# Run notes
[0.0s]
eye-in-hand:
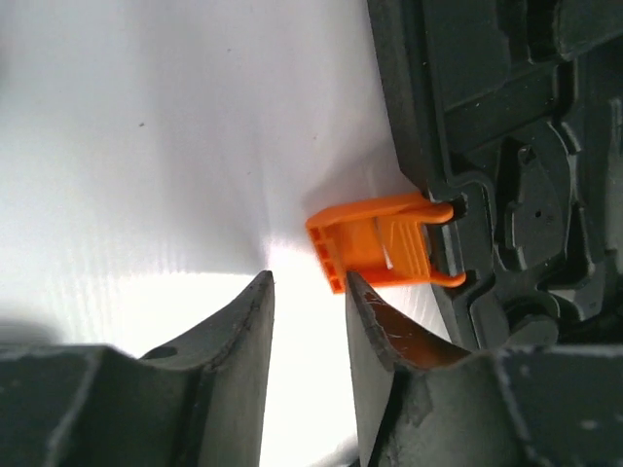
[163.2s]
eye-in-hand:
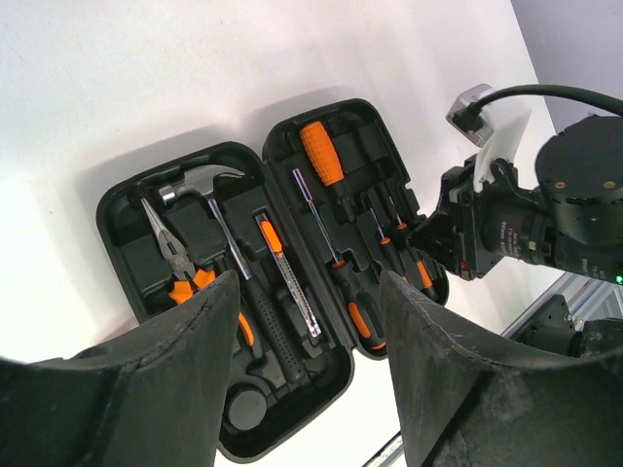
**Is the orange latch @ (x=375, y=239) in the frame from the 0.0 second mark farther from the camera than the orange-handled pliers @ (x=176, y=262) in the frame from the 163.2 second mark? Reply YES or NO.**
NO

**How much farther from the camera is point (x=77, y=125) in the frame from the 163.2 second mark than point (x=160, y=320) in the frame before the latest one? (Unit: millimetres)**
148

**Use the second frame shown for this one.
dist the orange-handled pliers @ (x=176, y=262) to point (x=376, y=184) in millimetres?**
222

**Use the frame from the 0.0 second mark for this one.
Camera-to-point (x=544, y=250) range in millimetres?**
154

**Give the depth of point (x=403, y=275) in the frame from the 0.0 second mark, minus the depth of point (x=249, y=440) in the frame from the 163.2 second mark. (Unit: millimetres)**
-178

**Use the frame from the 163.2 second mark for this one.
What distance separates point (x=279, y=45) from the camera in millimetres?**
396

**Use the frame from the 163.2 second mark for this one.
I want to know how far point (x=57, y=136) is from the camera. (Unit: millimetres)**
294

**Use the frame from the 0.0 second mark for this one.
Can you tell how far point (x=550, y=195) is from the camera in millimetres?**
142

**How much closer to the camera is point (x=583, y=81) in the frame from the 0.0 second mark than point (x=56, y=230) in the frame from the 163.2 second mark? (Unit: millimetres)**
163

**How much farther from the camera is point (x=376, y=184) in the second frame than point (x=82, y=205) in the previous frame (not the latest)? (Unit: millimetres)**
286

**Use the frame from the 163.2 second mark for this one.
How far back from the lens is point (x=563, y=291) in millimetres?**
592

